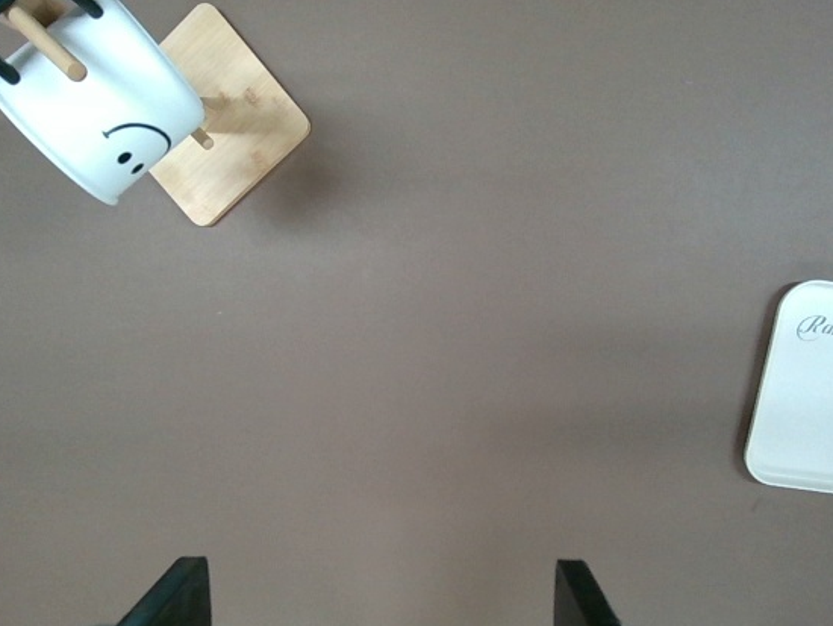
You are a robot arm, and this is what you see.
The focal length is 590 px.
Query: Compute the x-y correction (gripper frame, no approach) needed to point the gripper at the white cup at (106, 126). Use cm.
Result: You'd move 16.7 centimetres left and 18.4 centimetres up.
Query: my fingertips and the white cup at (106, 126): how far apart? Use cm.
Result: 30.7 centimetres in a straight line.
